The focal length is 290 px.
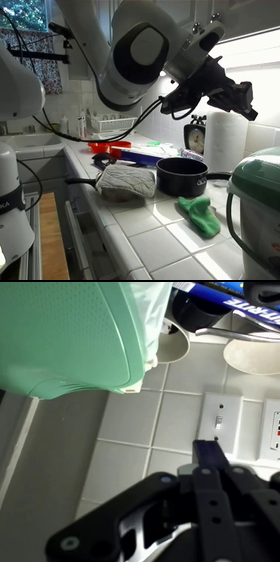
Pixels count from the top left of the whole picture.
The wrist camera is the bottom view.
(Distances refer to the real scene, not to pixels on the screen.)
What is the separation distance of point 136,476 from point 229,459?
16.1 cm

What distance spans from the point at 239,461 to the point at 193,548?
0.404 meters

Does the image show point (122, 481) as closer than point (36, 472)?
Yes

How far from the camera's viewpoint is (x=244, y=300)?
33.4 cm

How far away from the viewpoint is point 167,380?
21.28 inches

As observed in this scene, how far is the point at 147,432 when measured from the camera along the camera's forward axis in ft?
1.697

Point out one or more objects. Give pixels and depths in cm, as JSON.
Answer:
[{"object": "white toggle switch", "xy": [219, 422], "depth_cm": 48.3}, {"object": "green lid", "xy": [61, 333], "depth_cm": 18.8}]

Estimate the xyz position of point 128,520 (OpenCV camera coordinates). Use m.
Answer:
(-0.004, 0.033, 0.097)

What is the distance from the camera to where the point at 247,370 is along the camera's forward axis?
0.492 m

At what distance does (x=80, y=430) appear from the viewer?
560mm

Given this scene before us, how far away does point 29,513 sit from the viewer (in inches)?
20.87

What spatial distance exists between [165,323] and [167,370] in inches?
3.94

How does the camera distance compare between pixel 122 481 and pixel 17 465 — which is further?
pixel 17 465

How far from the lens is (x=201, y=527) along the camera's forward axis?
0.084m

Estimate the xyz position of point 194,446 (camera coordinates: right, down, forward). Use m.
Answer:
(0.031, 0.014, 0.157)

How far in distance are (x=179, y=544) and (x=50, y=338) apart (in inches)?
6.38

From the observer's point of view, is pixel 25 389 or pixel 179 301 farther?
pixel 179 301

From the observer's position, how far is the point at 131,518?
98mm
